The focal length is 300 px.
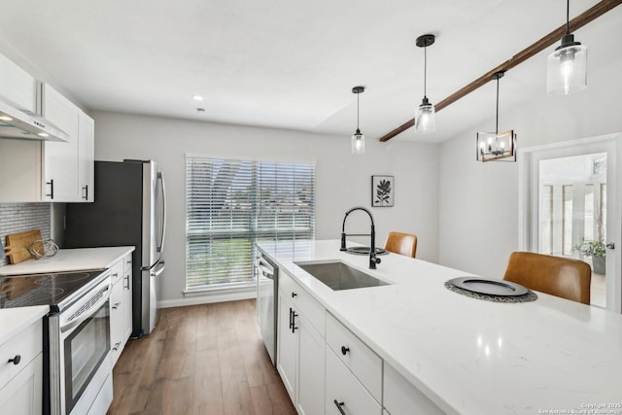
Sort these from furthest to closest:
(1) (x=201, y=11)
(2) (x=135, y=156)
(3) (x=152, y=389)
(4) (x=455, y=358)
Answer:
(2) (x=135, y=156)
(3) (x=152, y=389)
(1) (x=201, y=11)
(4) (x=455, y=358)

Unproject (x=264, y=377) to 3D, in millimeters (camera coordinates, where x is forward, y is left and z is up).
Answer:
(2311, 357, -1316)

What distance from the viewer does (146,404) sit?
78.5 inches

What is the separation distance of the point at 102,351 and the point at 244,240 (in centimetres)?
239

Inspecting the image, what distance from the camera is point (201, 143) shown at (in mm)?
3957

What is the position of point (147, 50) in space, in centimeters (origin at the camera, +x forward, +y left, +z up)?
(220, 120, 116)

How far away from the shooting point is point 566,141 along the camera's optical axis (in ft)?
11.2

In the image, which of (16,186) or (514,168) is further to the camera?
(514,168)

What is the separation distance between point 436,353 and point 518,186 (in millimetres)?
3928

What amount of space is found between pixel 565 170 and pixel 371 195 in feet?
7.97

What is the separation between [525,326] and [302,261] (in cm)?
139

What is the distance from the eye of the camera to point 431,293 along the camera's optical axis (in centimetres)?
144

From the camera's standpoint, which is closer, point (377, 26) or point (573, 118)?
point (377, 26)

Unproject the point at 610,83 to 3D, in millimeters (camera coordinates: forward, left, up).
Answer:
(2979, -2990, 1240)

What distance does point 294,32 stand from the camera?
2.03 meters

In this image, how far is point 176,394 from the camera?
2109mm

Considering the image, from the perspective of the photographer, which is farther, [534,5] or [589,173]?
[589,173]

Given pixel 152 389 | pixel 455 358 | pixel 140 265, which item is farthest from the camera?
pixel 140 265

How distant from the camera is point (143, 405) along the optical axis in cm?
198

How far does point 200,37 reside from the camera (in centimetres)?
207

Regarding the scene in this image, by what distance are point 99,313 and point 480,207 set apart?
15.5ft

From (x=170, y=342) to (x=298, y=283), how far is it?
6.30 feet

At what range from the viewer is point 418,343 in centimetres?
93
